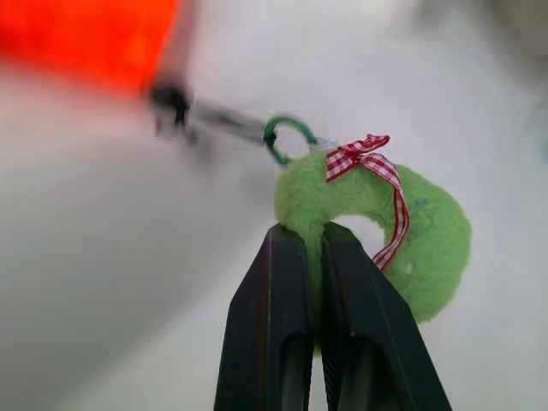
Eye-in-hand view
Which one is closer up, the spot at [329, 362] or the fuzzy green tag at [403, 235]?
the spot at [329, 362]
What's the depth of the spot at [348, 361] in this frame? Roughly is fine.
~63 millimeters
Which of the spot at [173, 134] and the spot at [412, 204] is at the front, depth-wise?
the spot at [412, 204]
